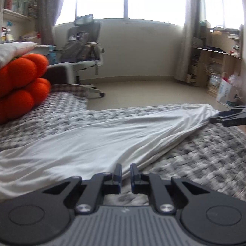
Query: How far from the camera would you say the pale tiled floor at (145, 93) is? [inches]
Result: About 71.0 inches.
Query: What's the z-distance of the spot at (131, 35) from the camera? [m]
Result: It's roughly 1.958 metres from the lens.
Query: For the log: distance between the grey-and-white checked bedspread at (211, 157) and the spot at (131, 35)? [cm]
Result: Just about 226.4 centimetres.
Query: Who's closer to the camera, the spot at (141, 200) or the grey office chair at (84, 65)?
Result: Should be the spot at (141, 200).
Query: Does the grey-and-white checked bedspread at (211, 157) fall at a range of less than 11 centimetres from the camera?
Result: No.
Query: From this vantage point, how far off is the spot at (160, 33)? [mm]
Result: 1998 millimetres, roughly.
